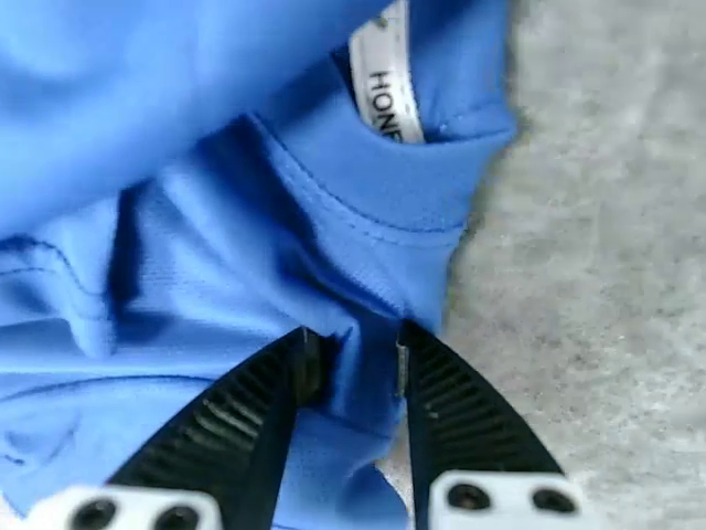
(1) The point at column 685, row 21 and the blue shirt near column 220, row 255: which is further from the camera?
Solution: The blue shirt near column 220, row 255.
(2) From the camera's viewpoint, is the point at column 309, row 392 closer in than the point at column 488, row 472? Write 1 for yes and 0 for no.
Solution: 0
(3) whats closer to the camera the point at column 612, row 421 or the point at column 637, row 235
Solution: The point at column 637, row 235.
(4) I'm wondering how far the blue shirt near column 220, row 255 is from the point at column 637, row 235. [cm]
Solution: 9.4cm.
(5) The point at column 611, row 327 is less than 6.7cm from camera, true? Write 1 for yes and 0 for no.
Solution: 0
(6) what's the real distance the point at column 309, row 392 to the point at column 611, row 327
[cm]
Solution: 7.5cm.
